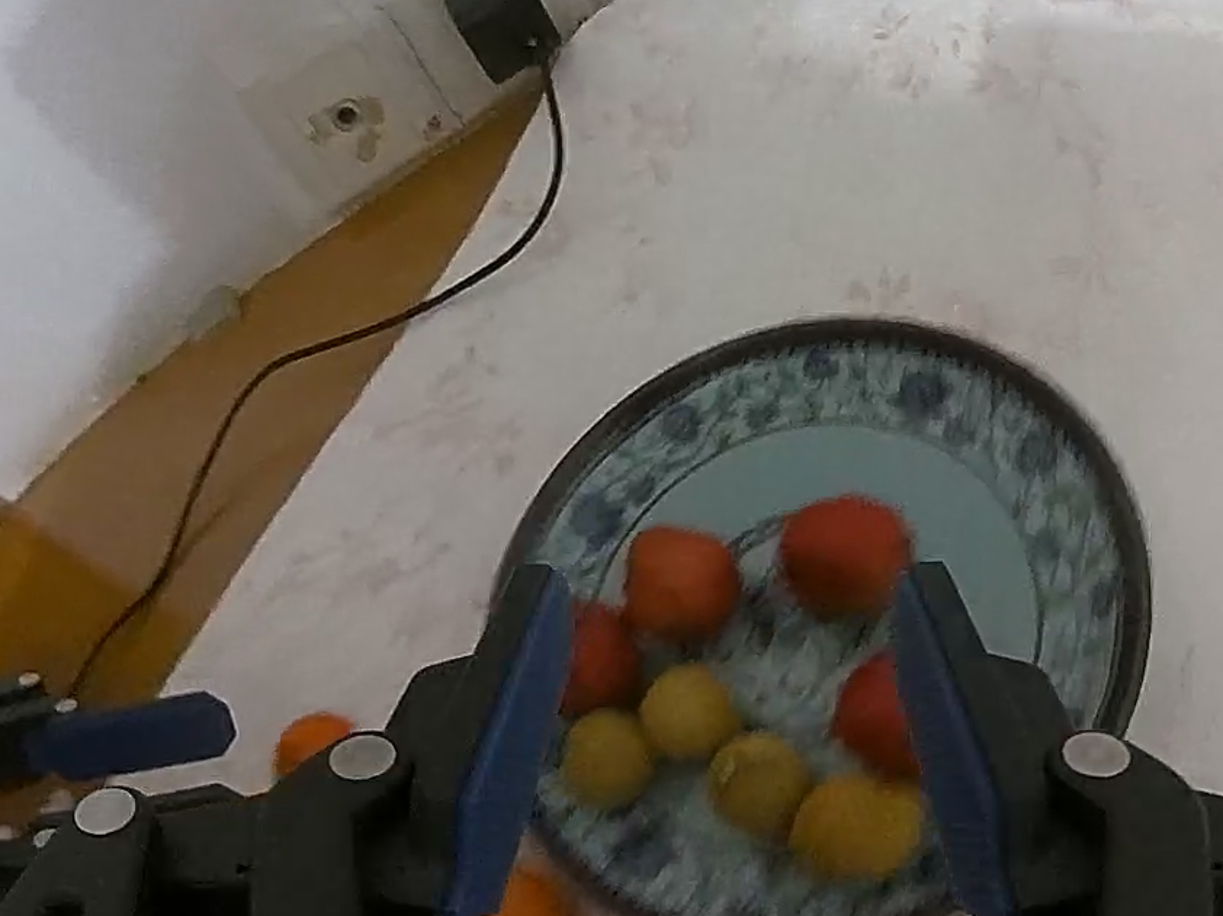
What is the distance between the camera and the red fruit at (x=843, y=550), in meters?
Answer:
0.205 m.
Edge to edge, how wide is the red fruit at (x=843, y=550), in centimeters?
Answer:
3.1 cm.
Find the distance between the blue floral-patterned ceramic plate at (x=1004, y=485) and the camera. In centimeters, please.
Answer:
22.6 cm.
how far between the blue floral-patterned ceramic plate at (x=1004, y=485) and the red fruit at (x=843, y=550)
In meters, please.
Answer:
0.051 m.
